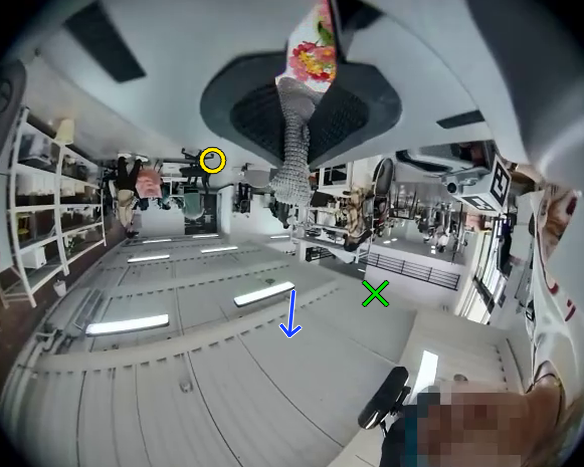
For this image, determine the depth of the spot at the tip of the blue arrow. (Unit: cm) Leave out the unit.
205

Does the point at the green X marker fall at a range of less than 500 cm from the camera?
Yes.

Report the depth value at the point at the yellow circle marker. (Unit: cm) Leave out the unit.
318

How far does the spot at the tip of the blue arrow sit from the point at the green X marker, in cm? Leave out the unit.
253

